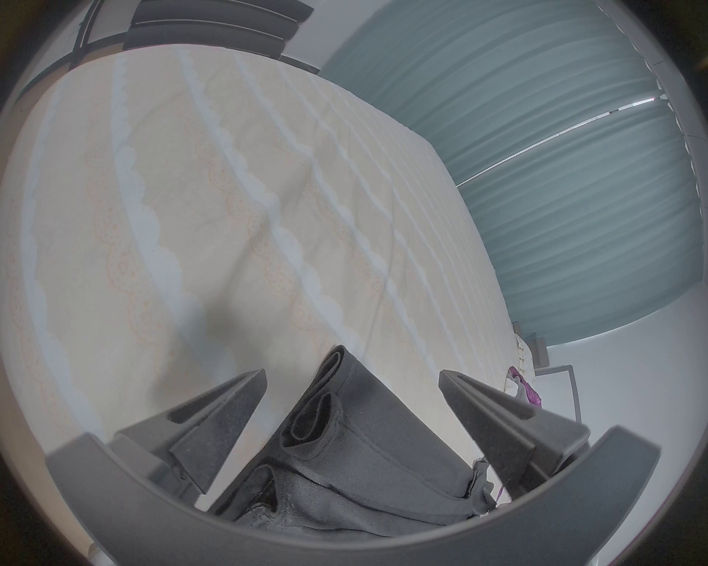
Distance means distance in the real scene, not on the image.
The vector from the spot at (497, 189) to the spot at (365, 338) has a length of 1476 millimetres.
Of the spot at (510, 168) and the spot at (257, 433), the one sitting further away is the spot at (510, 168).
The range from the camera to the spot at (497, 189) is 1027 millimetres.
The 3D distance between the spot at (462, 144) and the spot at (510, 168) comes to 367 millimetres.
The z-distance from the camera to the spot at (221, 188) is 103 millimetres.
